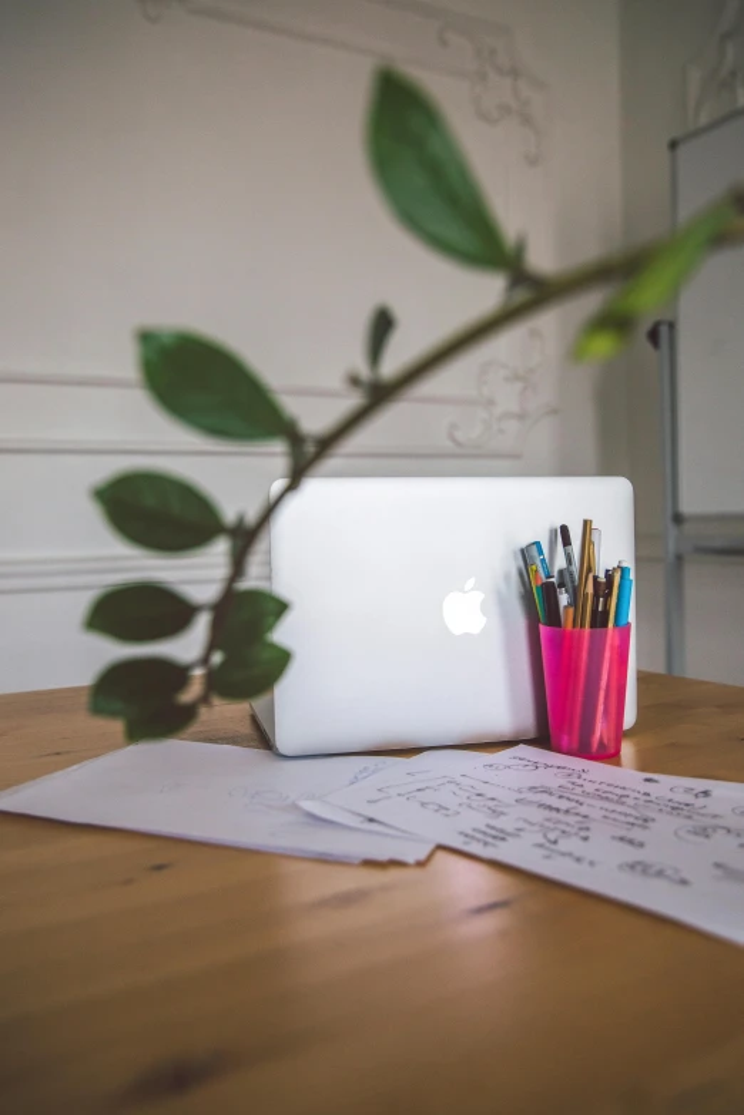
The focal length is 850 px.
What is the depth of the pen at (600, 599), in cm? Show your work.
Opposite edges: (601, 577), (598, 628)
True size across the line of sight: about 4.3 cm
Size in the image = sqrt((601 - 598)^2 + (628 - 577)^2) = 51 px
Depth = focal length * true size / size in the image = 850 * 4.3 / 51 = 71.7 cm
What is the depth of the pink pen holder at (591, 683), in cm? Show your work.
Opposite edges: (585, 628), (585, 758)
True size across the line of sight: about 10.7 cm
Size in the image = 758 - 628 = 130 px
Depth = focal length * true size / size in the image = 850 * 10.7 / 130 = 70.0 cm
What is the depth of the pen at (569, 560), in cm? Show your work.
Opposite edges: (565, 524), (575, 606)
True size across the line of sight: about 7.2 cm
Size in the image = sqrt((575 - 565)^2 + (606 - 524)^2) = 83 px
Depth = focal length * true size / size in the image = 850 * 7.2 / 83 = 73.7 cm
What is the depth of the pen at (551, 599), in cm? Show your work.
Opposite edges: (549, 577), (554, 627)
True size across the line of sight: about 4.2 cm
Size in the image = sqrt((554 - 549)^2 + (627 - 577)^2) = 50 px
Depth = focal length * true size / size in the image = 850 * 4.2 / 50 = 71.4 cm
